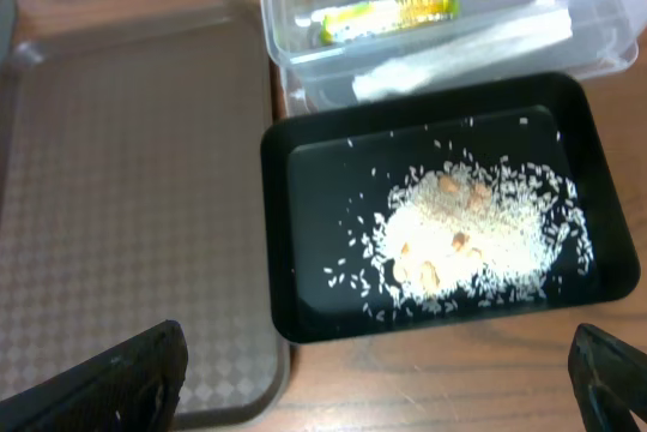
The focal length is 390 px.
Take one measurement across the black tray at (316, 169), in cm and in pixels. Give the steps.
Physical size ≈ 27.1 cm
Edges: (267, 232), (611, 182)
Apparent size = sqrt((611 - 267)^2 + (232 - 182)^2) = 348 px
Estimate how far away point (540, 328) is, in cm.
30.8
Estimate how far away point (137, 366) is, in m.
0.077
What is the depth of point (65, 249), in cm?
36.7
